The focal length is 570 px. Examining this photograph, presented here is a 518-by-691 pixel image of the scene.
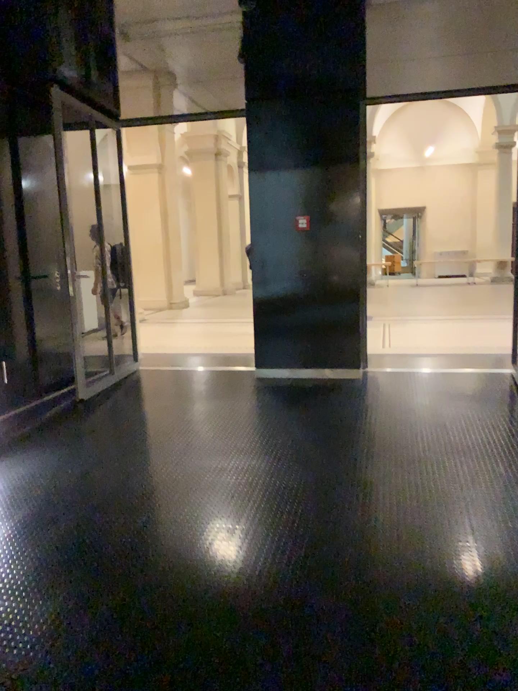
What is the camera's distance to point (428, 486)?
3205 mm

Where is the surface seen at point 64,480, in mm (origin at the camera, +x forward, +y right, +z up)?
(3533, -1202, -842)

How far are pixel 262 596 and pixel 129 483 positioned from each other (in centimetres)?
137

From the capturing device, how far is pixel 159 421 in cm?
458

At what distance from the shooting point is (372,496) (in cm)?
312

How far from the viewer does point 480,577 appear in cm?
240

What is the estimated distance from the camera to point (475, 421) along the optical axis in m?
4.15

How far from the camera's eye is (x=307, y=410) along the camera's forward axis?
4.56m

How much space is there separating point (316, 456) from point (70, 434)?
1975 mm

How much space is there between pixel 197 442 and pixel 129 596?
170 cm

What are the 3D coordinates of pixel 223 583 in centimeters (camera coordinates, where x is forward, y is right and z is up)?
(244, -15, -102)

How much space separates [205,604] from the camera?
91.0 inches

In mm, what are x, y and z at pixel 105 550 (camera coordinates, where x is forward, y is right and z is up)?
(2727, -735, -983)

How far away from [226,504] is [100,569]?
768mm

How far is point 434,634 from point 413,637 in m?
0.08

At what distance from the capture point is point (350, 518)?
2.92 metres

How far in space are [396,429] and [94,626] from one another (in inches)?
98.4

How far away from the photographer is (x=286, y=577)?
2465 mm
